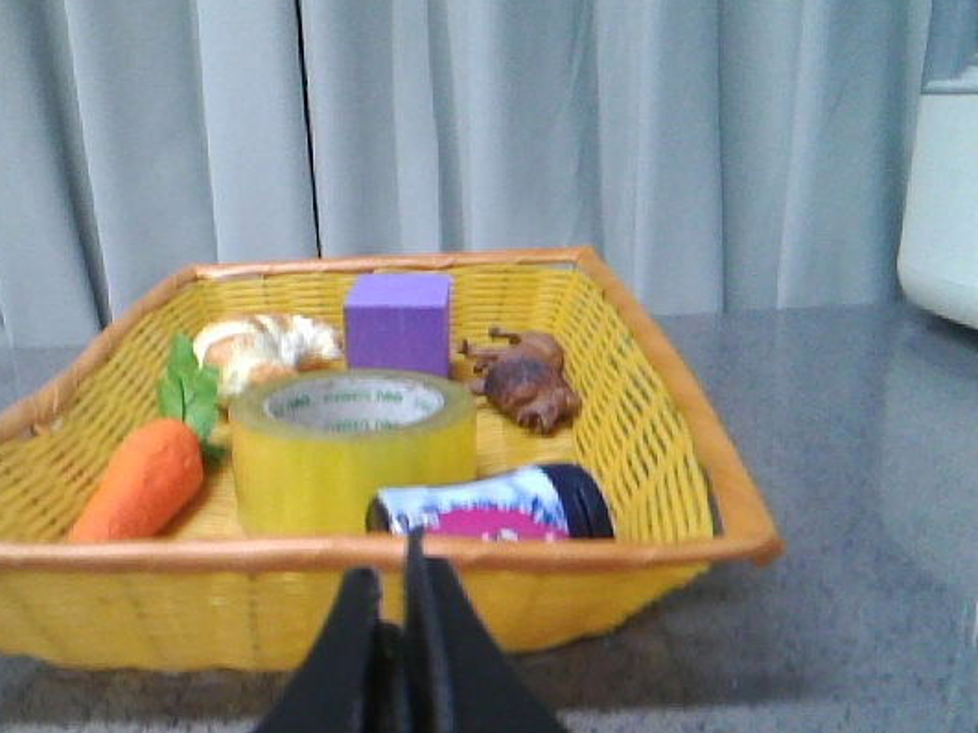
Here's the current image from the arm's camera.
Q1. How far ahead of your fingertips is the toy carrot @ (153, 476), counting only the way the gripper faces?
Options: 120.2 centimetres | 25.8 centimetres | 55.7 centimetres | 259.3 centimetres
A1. 25.8 centimetres

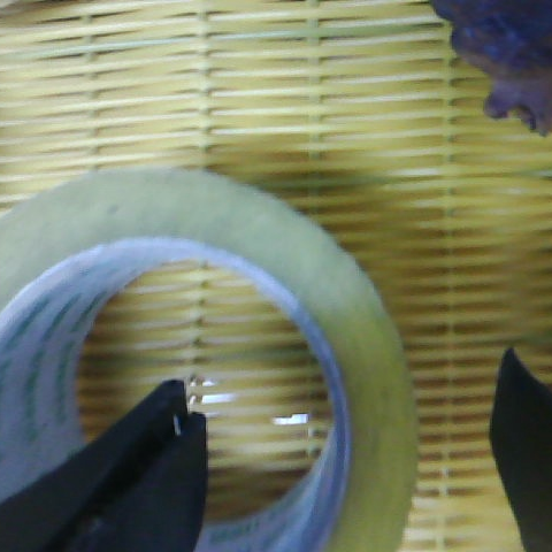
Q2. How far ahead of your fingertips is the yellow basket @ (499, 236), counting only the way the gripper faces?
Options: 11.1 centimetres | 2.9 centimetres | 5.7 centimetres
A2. 5.7 centimetres

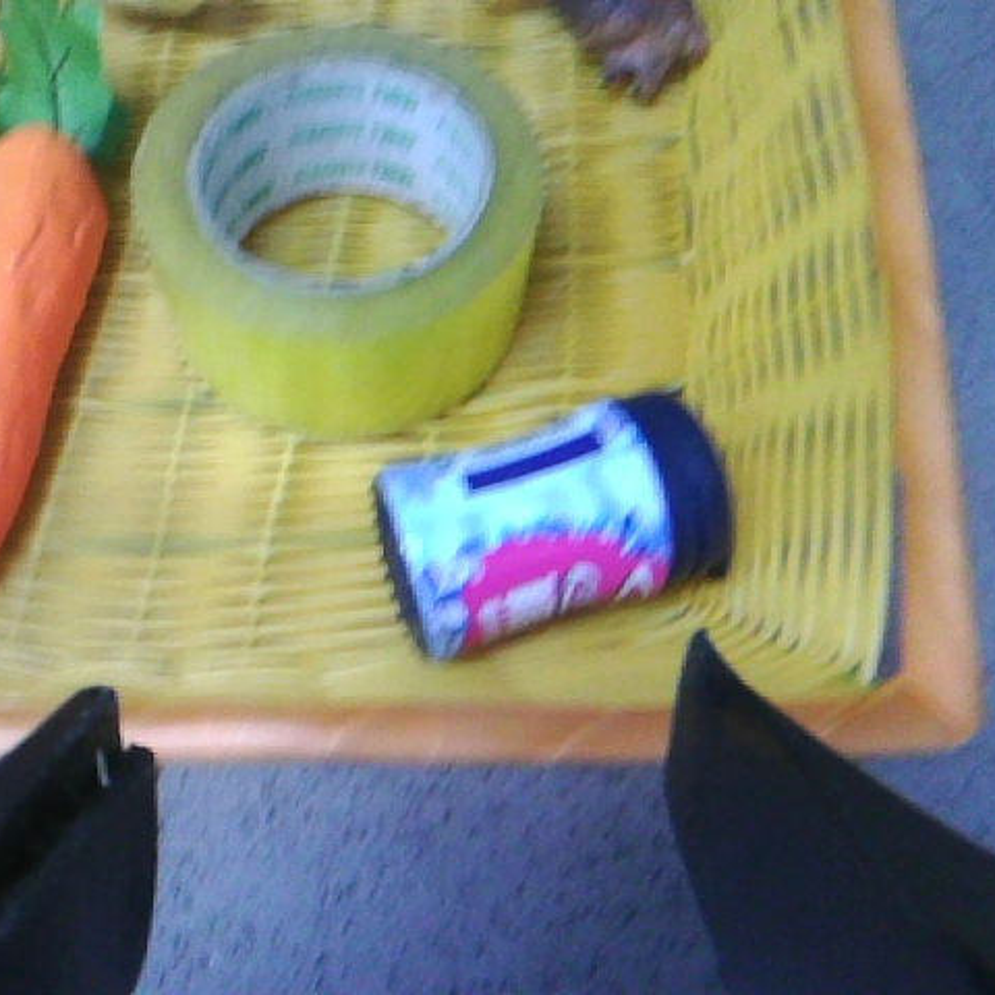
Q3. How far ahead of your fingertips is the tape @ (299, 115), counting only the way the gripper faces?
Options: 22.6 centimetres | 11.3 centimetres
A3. 22.6 centimetres

